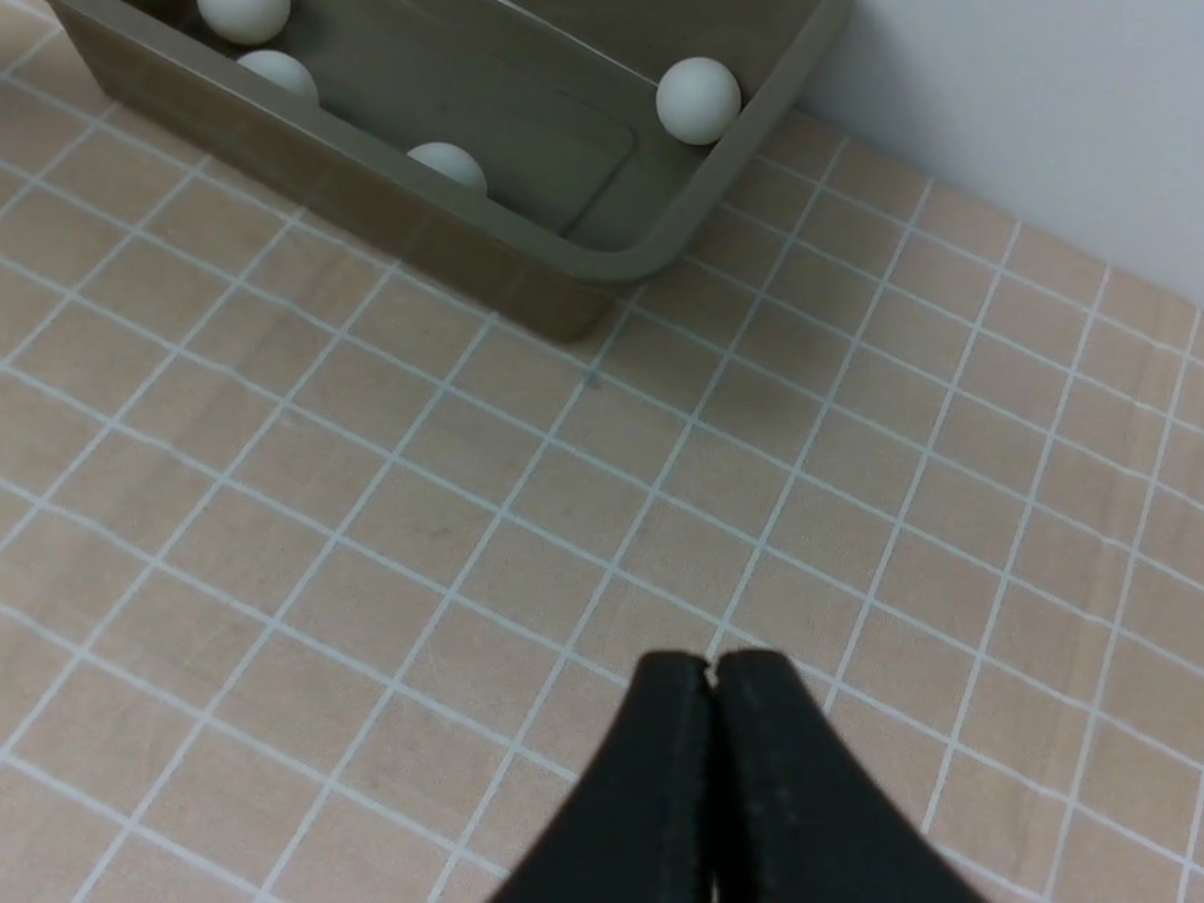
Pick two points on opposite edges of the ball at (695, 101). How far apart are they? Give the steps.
Actual size ≈ 3.8 cm
Opposite edges: (667, 130), (727, 70)
Apparent size = √((727 - 667)² + (130 - 70)²) = 85 px
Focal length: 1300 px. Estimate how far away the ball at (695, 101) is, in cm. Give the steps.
Depth = focal length × actual size / apparent size = 1300 × 3.8 / 85 = 58.1 cm
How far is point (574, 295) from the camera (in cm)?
49.5
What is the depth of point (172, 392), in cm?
49.9
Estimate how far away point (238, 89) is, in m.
0.468
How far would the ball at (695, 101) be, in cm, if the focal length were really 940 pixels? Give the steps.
Depth = focal length × actual size / apparent size = 940 × 3.8 / 85 = 42.0 cm
